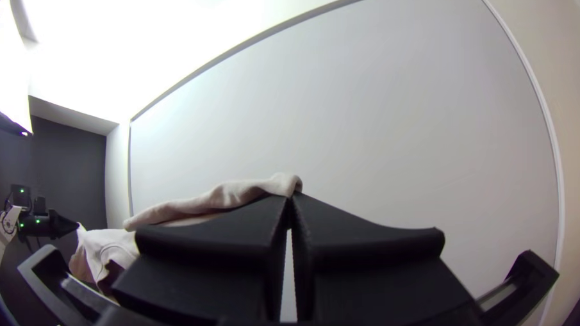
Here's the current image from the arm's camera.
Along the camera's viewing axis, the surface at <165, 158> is 88.9 cm out.
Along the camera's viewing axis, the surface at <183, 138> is 84.5 cm out.
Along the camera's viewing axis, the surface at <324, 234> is 4.9 cm out.
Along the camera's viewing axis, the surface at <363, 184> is 55.1 cm out.
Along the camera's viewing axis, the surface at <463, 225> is 42.7 cm out.
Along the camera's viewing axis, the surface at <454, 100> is 45.6 cm out.
